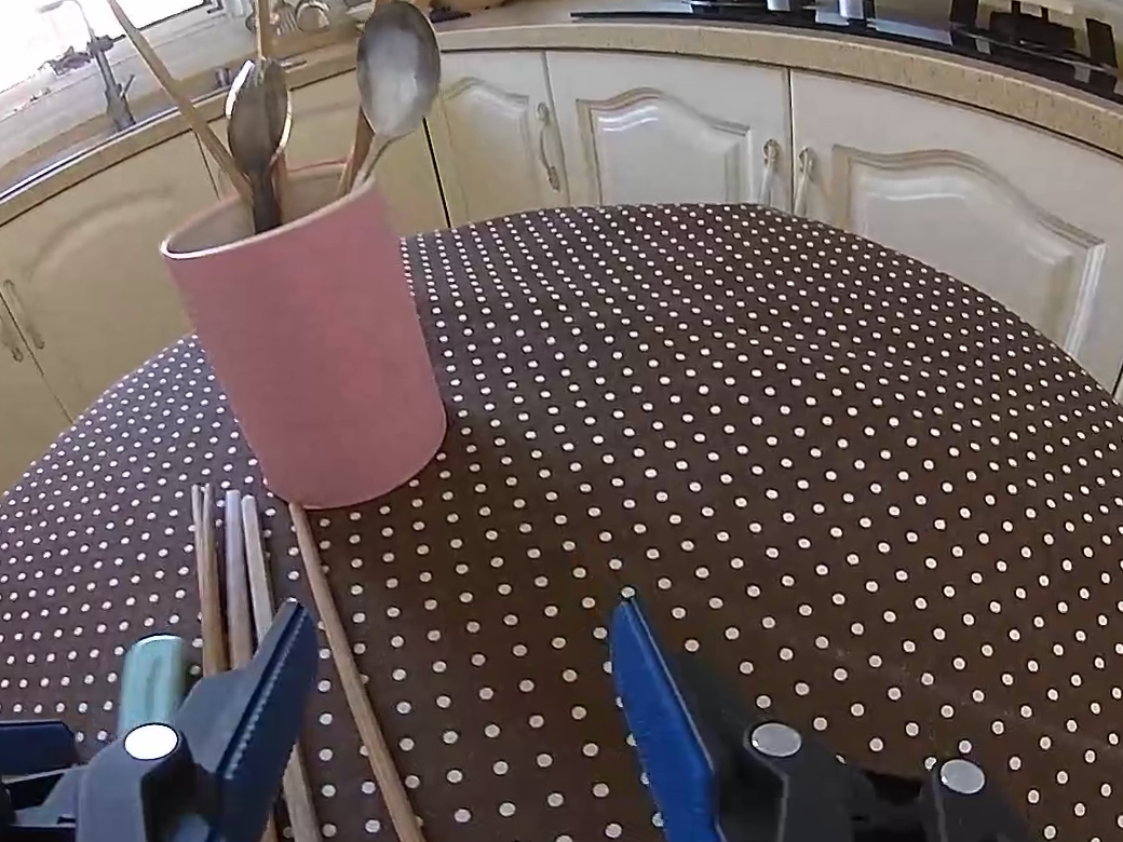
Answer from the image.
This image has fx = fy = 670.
Does the pink cup measure less than 10 centimetres from side to side? (Y/N)
Y
If I'm looking through this camera, how far away is the pink cup? Use centimetres. Tell me briefly.
20.2 centimetres.
